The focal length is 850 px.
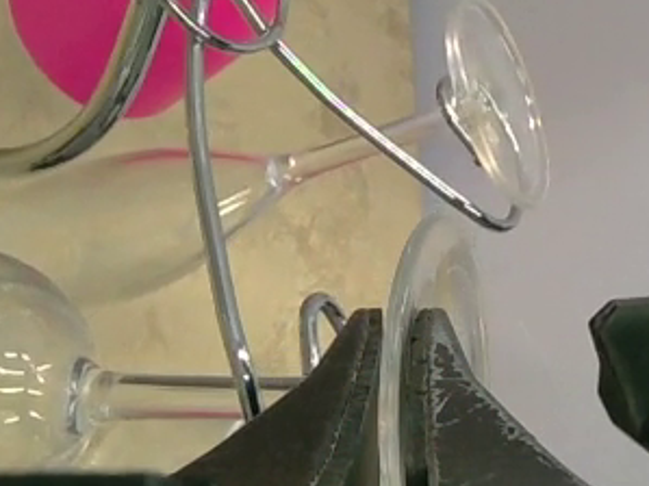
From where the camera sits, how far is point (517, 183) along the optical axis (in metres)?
0.26

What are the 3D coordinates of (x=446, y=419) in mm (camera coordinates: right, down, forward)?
(13, 19, 93)

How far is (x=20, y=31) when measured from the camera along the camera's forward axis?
334 millimetres

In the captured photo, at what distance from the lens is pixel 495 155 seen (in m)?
0.25

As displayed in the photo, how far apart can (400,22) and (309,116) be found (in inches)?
9.37

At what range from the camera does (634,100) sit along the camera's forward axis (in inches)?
33.17

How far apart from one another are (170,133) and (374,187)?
27.5 cm

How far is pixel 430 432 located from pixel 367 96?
2.622 ft

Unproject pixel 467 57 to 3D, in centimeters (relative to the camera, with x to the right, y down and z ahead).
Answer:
(4.3, -5.6, 24.8)

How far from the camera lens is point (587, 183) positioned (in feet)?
2.83

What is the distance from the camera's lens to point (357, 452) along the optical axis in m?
0.09

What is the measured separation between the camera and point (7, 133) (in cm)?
52.2

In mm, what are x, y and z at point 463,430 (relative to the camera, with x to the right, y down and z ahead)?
(15, 20, 89)

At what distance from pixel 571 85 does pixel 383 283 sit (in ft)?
0.98

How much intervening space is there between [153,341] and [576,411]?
1.482 ft

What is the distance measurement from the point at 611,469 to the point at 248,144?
1.530ft

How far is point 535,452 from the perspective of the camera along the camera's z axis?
0.08 meters

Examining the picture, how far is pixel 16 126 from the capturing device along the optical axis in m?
0.53
